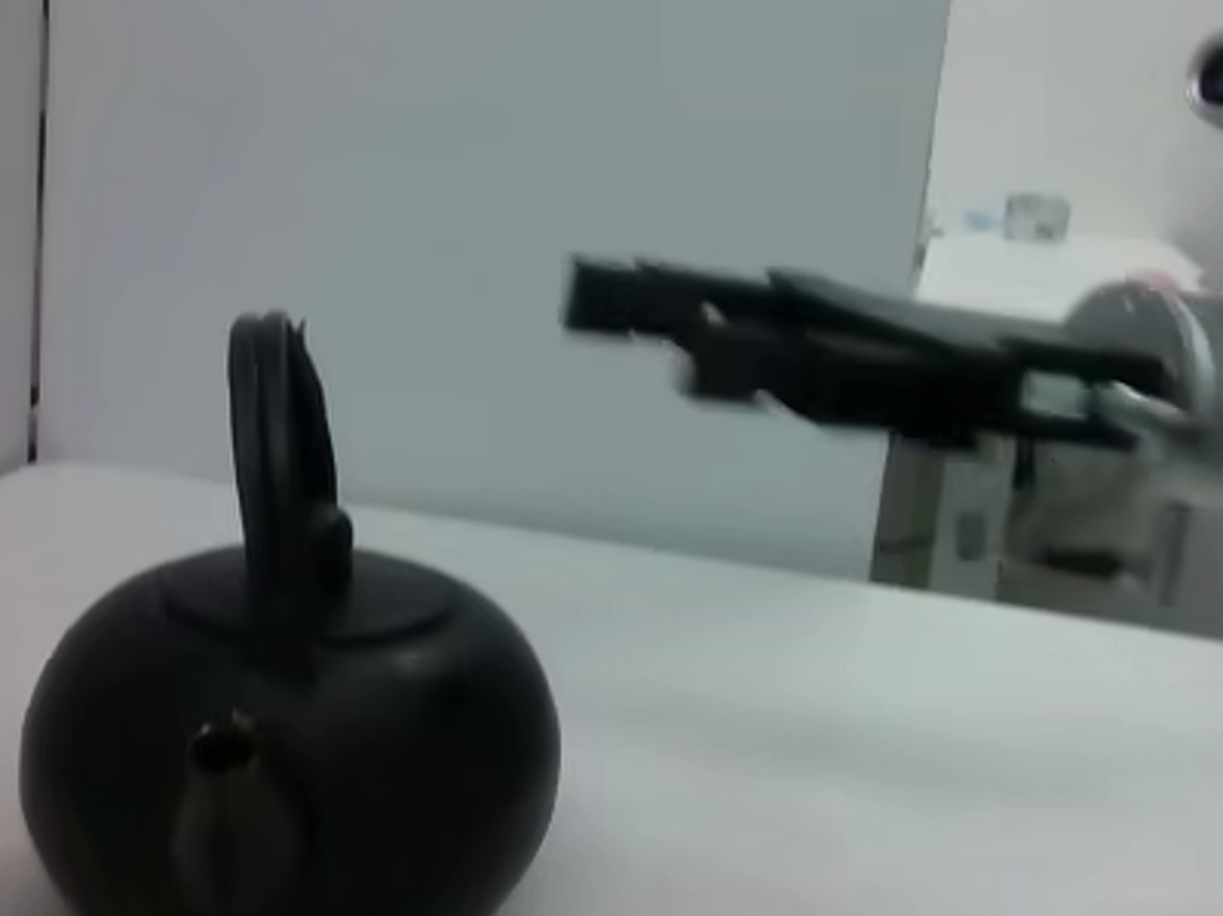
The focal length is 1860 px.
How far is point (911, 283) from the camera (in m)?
0.799
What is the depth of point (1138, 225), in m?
2.631
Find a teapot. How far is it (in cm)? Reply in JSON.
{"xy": [286, 749], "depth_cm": 41.2}
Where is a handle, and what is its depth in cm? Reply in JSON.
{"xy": [280, 436], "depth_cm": 43.3}
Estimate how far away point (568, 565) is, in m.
0.808
